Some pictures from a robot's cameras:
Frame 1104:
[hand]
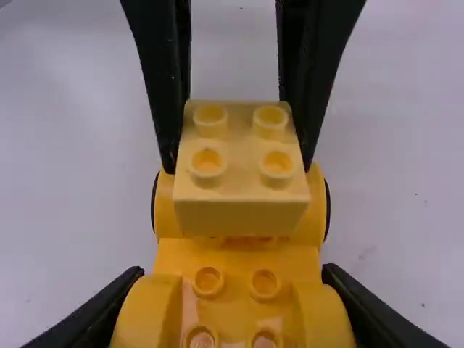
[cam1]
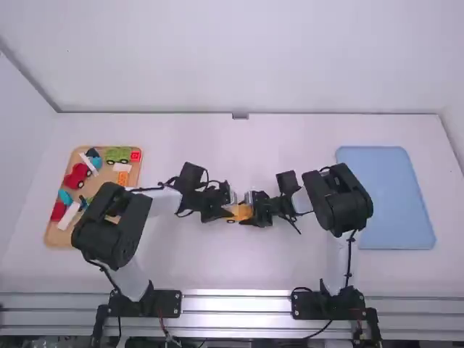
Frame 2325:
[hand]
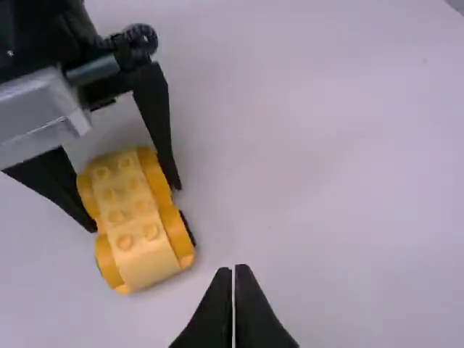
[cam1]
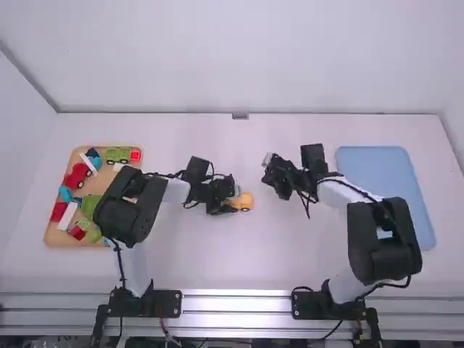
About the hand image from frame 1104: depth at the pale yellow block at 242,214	7.0 cm
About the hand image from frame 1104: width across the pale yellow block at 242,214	3.2 cm
